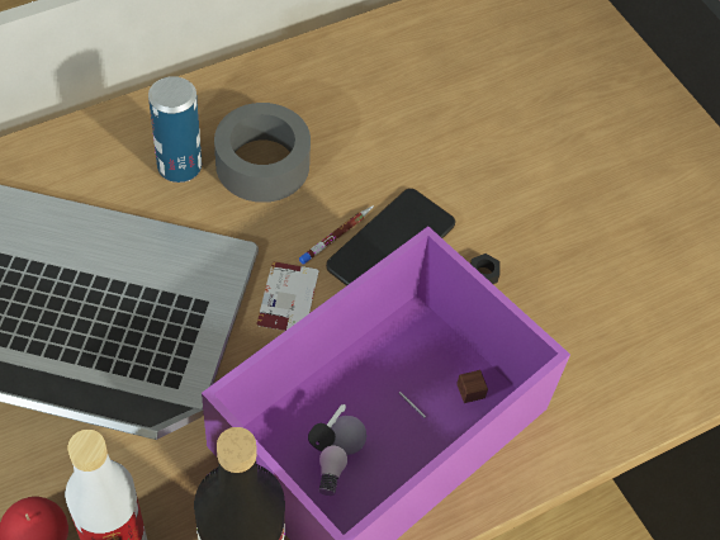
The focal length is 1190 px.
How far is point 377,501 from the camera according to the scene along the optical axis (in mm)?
1197

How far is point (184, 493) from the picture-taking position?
1.191 meters

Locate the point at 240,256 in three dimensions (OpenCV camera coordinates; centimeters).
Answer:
(-13.5, -1.5, 133.6)

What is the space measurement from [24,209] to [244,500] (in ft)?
1.840

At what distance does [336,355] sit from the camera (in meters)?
1.284

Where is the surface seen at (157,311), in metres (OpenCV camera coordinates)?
(-0.220, 0.045, 1.289)

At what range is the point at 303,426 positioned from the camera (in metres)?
1.237

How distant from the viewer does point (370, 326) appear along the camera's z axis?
1.298 m

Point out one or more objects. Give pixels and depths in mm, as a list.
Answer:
- bottle [102, 498]: 1009 mm
- pen [334, 236]: 1363 mm
- laptop [74, 313]: 1281 mm

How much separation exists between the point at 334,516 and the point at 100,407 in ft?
0.864

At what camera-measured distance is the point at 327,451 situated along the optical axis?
3.838 ft

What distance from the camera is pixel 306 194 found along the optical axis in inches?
55.29

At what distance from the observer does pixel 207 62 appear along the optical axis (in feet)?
5.134
